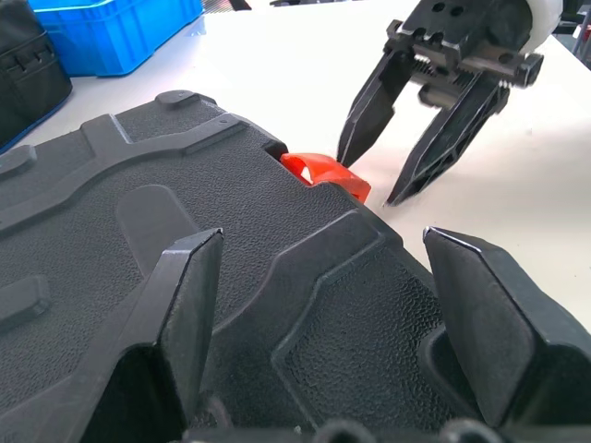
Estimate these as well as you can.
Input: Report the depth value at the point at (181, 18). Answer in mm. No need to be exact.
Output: 570 millimetres
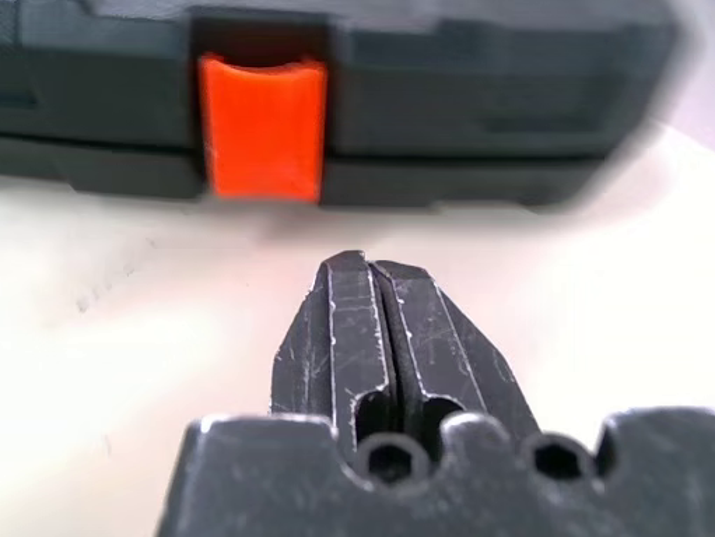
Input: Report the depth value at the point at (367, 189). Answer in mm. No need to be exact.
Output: 146 millimetres
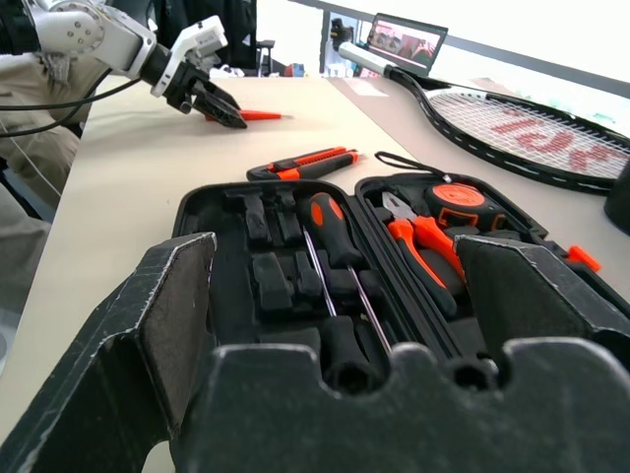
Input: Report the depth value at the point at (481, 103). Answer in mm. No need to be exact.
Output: 675 millimetres
